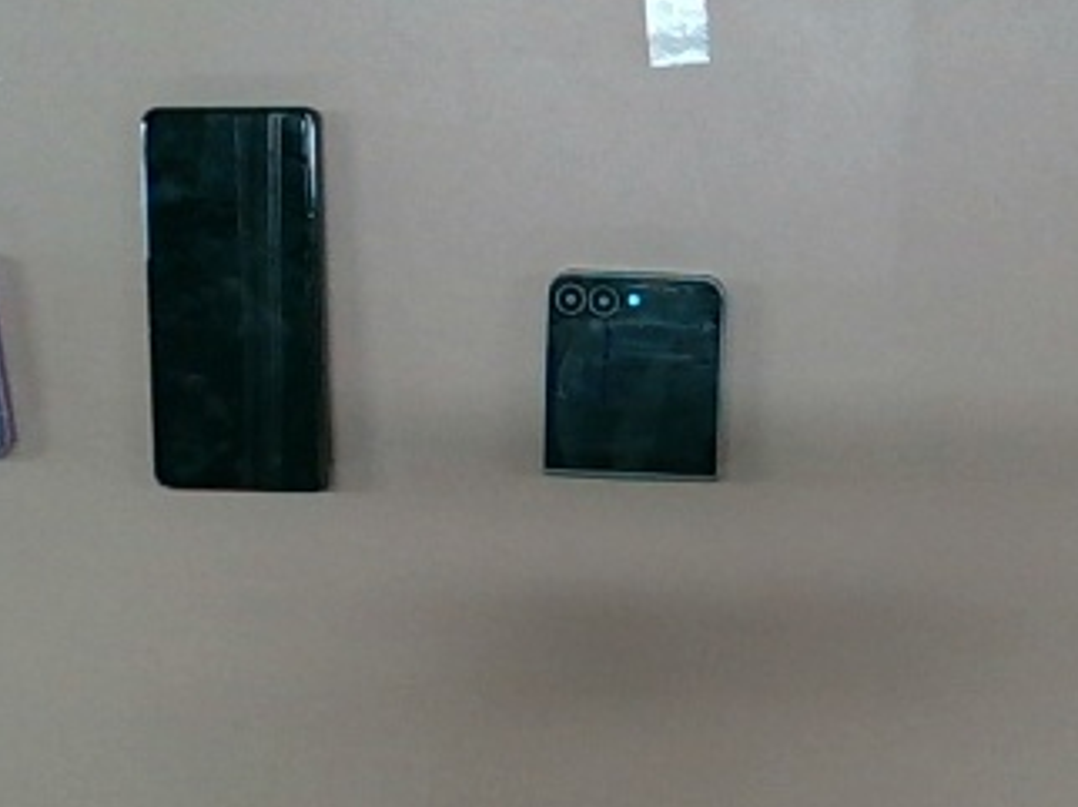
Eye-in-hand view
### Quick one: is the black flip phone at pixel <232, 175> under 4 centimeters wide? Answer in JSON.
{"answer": false}

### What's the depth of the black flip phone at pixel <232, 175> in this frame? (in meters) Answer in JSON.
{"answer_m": 0.521}

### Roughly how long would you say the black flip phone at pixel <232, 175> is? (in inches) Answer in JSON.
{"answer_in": 6.1}

